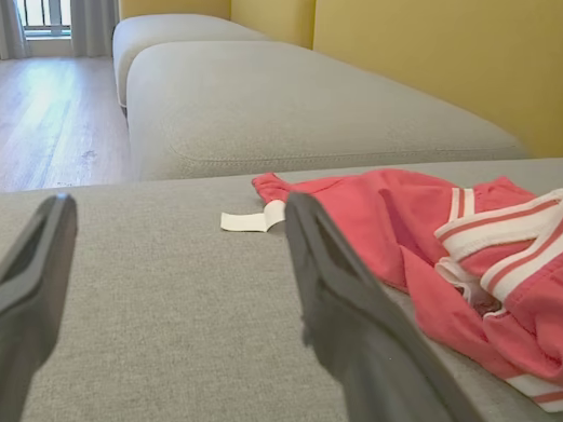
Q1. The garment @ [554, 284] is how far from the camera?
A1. 10.2 inches

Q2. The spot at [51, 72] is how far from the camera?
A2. 115.8 inches

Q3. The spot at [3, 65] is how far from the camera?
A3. 121.3 inches

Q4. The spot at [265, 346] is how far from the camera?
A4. 11.4 inches

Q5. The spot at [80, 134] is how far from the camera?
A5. 74.3 inches

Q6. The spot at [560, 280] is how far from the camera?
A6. 10.2 inches

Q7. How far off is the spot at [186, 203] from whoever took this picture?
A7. 17.7 inches

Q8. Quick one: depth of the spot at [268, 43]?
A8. 62.5 inches

